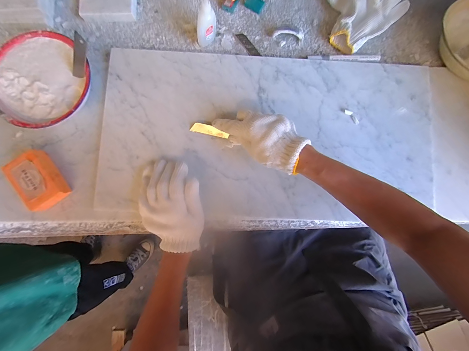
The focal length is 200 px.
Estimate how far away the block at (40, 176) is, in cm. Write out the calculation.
Edge pixels: (19, 155), (54, 205)
Real size: about 10.5 cm
Size in the image = sqrt((54 - 19)^2 + (205 - 155)^2) = 61 px
Depth = focal length * real size / size in the image = 200 * 10.5 / 61 = 34.4 cm
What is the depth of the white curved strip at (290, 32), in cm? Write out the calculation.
Edge pixels: (272, 33), (303, 35)
Real size: about 6.2 cm
Size in the image = sqrt((303 - 272)^2 + (35 - 33)^2) = 31 px
Depth = focal length * real size / size in the image = 200 * 6.2 / 31 = 40.0 cm
